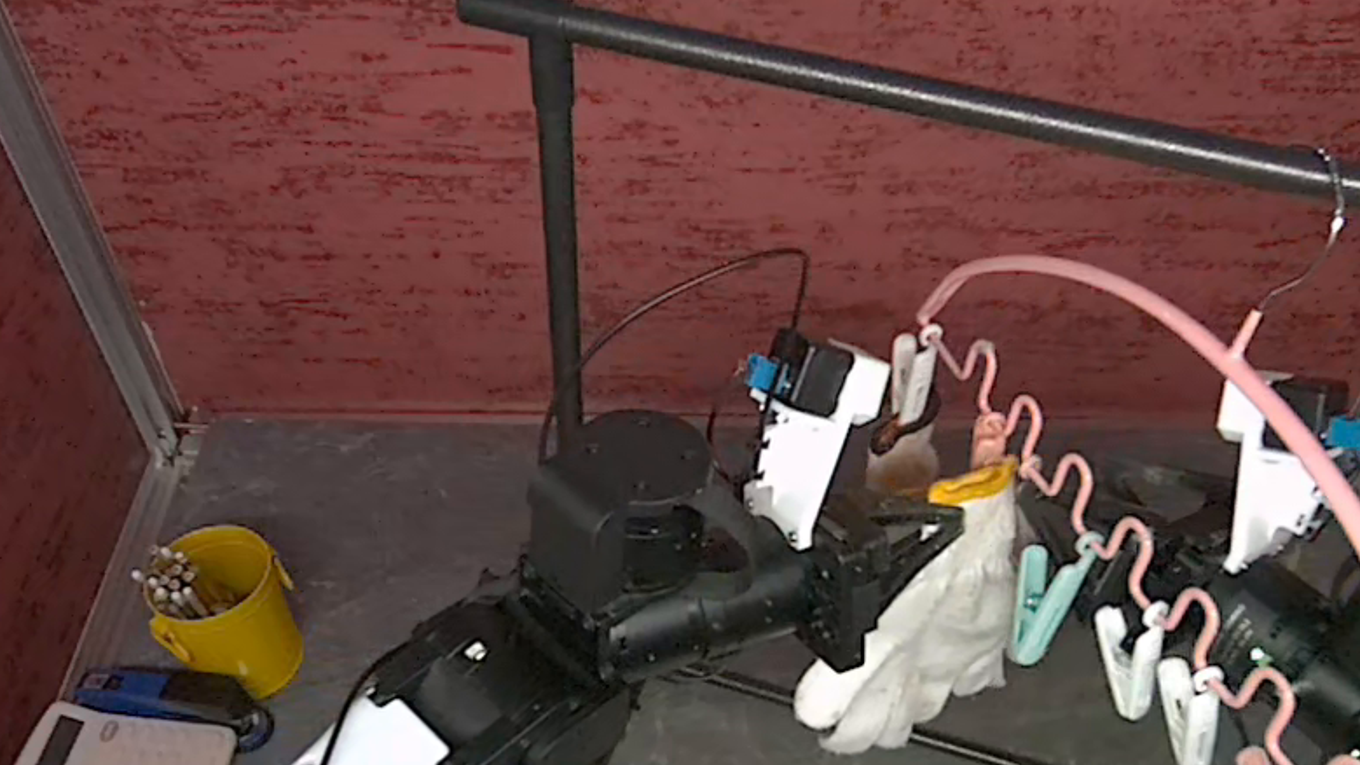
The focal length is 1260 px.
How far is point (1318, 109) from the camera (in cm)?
100.0
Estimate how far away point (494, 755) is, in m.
0.484
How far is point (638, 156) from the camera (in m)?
1.030
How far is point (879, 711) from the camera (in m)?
0.719
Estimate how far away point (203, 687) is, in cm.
98.0
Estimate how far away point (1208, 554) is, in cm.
59.4
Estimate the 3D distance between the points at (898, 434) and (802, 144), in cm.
37.5
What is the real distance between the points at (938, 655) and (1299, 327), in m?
0.676
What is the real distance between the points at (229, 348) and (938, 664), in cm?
79.3
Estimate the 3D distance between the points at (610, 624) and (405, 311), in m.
0.741
